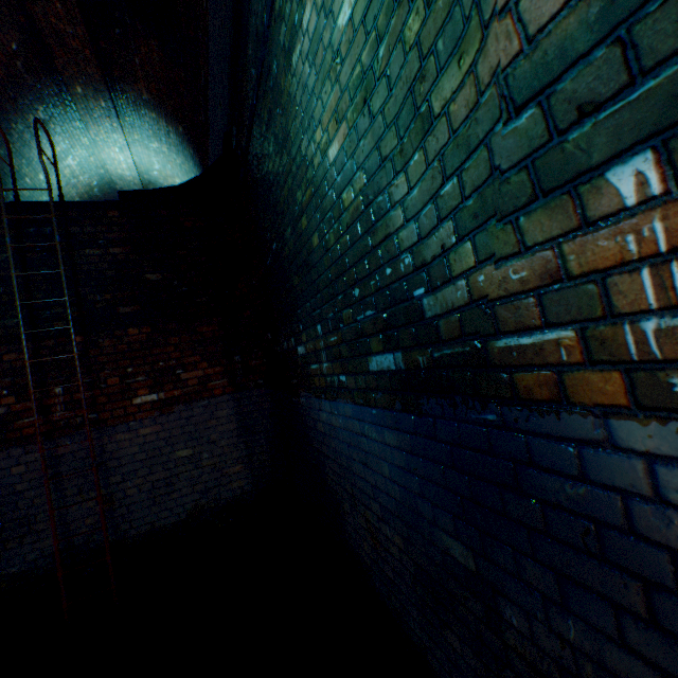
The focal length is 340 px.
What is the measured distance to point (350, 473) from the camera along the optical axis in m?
2.33

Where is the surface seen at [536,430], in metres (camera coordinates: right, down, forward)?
(0.52, 0.24, 0.90)

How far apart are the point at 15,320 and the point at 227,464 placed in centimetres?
289

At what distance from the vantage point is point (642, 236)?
589 millimetres

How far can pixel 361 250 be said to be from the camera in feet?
5.41

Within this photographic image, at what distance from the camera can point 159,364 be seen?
13.9 feet

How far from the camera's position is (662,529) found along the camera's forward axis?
668 millimetres

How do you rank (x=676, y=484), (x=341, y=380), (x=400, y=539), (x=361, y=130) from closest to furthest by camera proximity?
(x=676, y=484) < (x=361, y=130) < (x=400, y=539) < (x=341, y=380)

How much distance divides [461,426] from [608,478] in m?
0.47

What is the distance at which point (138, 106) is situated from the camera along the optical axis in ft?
28.1

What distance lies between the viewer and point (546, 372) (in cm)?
83

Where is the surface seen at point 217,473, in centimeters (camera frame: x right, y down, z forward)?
(-155, 171, 433)

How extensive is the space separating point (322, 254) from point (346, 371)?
75 cm

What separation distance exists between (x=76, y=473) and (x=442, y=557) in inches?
153

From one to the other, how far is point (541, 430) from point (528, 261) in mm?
439

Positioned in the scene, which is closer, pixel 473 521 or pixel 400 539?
pixel 473 521

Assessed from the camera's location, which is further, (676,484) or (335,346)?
(335,346)

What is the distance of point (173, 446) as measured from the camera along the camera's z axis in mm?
4188

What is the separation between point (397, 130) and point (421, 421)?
3.69 feet

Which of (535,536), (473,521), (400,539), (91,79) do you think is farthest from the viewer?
(91,79)

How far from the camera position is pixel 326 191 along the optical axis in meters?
1.92

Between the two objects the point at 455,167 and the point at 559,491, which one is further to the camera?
the point at 455,167

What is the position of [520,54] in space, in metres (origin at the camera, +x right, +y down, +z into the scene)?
(0.36, -0.57, 0.68)
